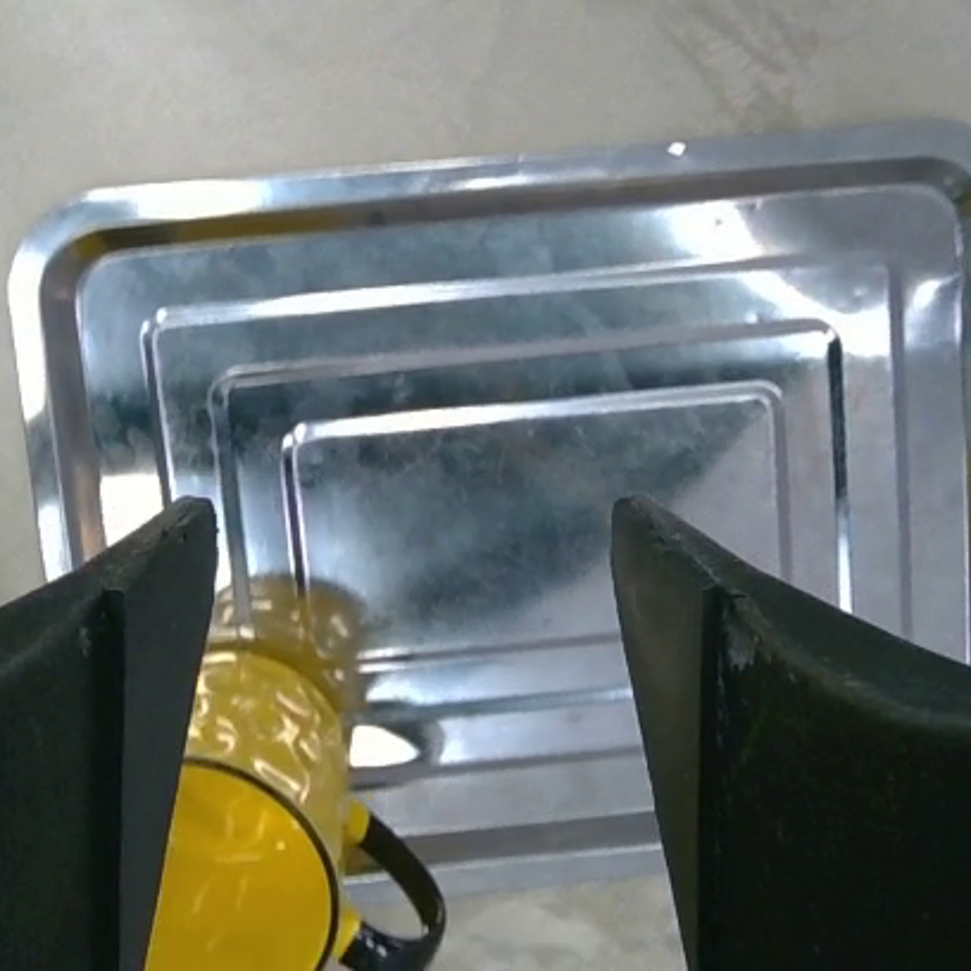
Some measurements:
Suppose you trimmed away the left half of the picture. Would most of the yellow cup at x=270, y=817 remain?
no
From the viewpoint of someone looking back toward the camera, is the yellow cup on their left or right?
right
